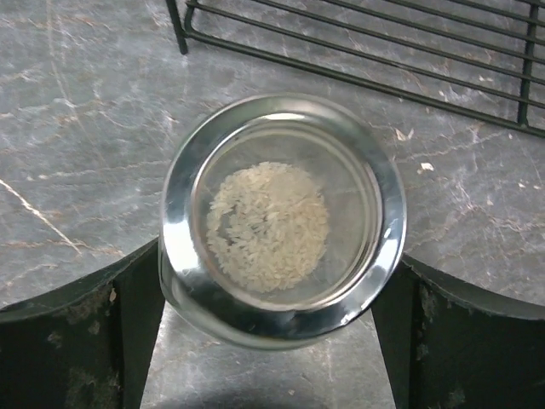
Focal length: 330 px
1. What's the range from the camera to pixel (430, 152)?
21.0 cm
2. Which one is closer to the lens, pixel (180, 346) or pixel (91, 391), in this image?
pixel (91, 391)
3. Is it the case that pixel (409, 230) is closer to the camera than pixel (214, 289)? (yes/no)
no
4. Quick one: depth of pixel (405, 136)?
21.0 cm
